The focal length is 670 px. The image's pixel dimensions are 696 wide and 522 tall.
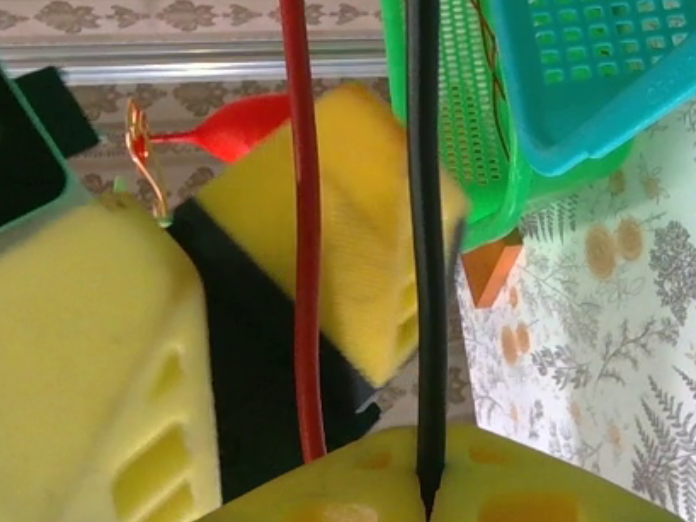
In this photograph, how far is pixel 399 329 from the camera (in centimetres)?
12.2

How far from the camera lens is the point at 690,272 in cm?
35.8

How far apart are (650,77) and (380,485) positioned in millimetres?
184

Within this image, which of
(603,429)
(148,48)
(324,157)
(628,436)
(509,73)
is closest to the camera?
(324,157)

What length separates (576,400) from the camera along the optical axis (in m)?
0.519

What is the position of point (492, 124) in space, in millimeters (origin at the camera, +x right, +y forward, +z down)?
(132, 590, -124)

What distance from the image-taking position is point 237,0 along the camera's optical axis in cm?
79.9

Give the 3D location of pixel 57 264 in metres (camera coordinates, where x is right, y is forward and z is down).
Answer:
(-0.031, 0.074, 0.000)

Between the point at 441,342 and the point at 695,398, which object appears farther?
the point at 695,398

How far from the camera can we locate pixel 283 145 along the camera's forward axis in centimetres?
11.8

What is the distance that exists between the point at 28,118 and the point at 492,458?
0.132m

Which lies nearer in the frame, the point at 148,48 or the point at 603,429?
the point at 603,429

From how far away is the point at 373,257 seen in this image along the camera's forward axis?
115 millimetres

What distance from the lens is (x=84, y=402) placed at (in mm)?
71

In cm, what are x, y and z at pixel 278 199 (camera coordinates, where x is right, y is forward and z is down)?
(-1.3, 12.5, -1.1)

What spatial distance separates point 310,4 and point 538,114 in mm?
586

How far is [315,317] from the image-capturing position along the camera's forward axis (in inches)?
4.79

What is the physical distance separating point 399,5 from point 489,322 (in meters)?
0.335

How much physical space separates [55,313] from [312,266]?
0.167 ft

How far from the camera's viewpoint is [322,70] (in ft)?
2.997

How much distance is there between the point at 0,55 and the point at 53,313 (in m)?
0.907

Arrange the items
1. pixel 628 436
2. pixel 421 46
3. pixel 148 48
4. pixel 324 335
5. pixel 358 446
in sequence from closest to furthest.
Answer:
pixel 421 46
pixel 358 446
pixel 324 335
pixel 628 436
pixel 148 48

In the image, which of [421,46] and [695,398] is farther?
[695,398]
